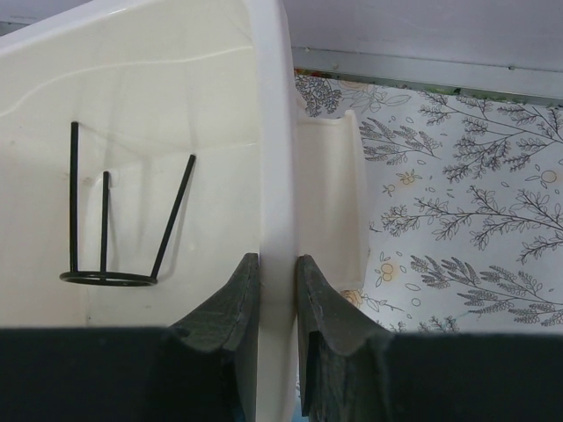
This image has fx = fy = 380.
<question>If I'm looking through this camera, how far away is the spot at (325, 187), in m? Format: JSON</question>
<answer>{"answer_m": 0.203}</answer>
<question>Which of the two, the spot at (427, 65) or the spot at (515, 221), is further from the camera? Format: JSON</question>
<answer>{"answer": "spot at (427, 65)"}</answer>
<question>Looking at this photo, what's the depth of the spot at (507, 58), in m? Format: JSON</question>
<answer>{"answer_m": 0.294}</answer>
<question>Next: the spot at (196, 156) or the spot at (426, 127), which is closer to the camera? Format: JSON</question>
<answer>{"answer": "spot at (426, 127)"}</answer>
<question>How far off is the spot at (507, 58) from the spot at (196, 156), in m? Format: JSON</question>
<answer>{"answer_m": 0.278}</answer>
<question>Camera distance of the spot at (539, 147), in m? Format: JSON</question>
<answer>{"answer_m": 0.270}</answer>
